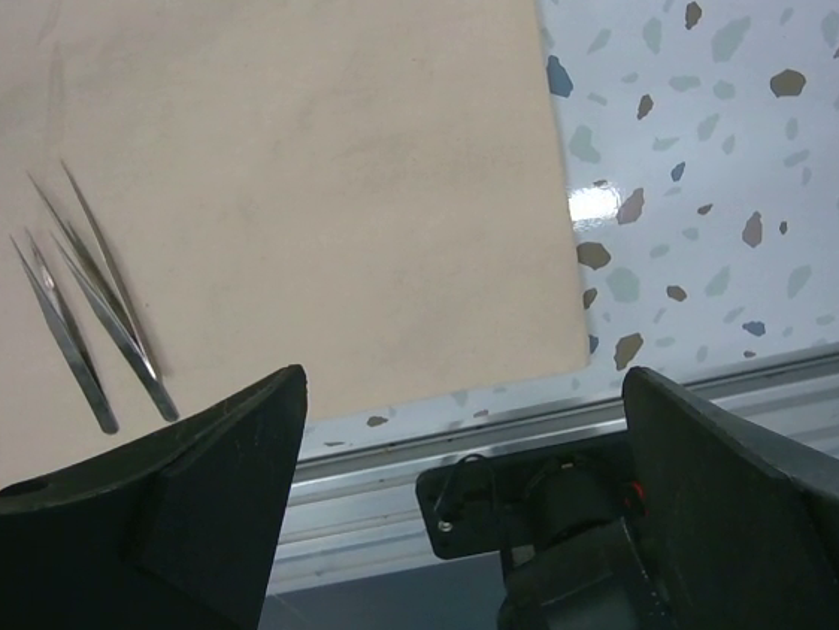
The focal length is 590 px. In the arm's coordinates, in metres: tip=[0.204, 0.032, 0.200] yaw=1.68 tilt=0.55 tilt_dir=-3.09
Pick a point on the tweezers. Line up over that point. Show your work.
Tweezers: pixel (61, 323)
Spot straight below the gripper: (456, 234)
Gap right in the picture ~ -0.230 m
Gap up in the picture ~ -0.050 m
Picture right, in the arm's axes = (cos(yaw), sin(yaw)) = (cos(1.68), sin(1.68)) = (-0.109, 0.994)
Picture up, in the arm's axes = (-sin(yaw), cos(yaw)) = (-0.994, -0.109)
Move = gap right * picture right + gap up * picture up = -0.230 * (-0.109, 0.994) + (-0.050) * (-0.994, -0.109) = (0.075, -0.223) m
New position = tip + move = (0.204, 0.032) + (0.075, -0.223) = (0.279, -0.191) m
Length of the move = sqrt(0.075**2 + (-0.223)**2) = 0.235 m
Already lined up (within 0.02 m)? 0.235 >= 0.02, so no
